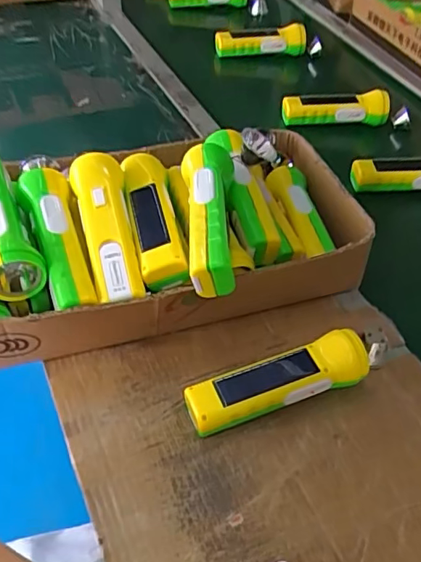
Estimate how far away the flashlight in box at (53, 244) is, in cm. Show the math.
Opposite edges: (36, 160), (74, 308)
True size ≈ 13.9 cm
Apparent size = √((74 - 36)² + (308 - 160)²) = 153 px
Focal length ≈ 520 px
Depth = focal length · true size / apparent size = 520 · 13.9 / 153 = 47.2 cm
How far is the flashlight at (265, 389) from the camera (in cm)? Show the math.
Opposite edges: (190, 417), (367, 350)
True size ≈ 17.0 cm
Apparent size = √((367 - 190)² + (417 - 350)²) = 189 px
Depth = focal length · true size / apparent size = 520 · 17.0 / 189 = 46.8 cm
